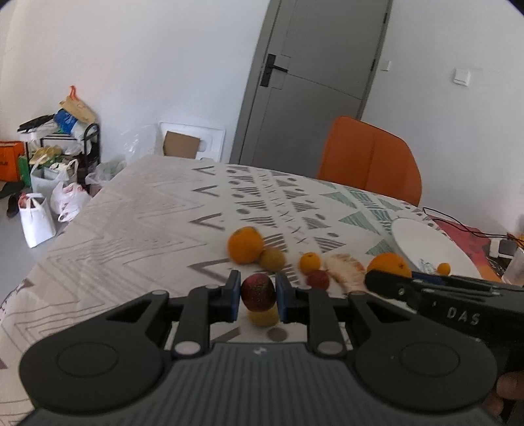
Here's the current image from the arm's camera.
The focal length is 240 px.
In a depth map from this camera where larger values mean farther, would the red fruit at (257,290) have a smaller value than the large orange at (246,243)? yes
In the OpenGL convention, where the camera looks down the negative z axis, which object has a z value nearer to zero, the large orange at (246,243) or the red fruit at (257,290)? the red fruit
